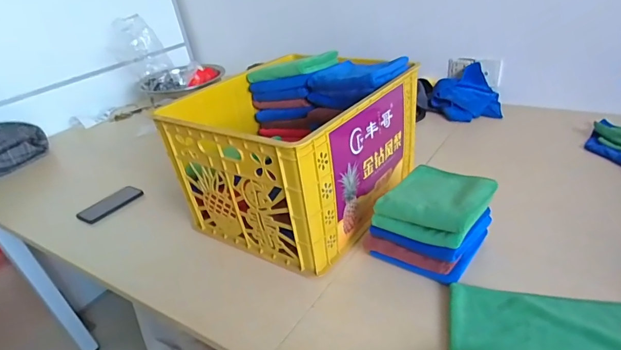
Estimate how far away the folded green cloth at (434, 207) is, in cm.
71.0
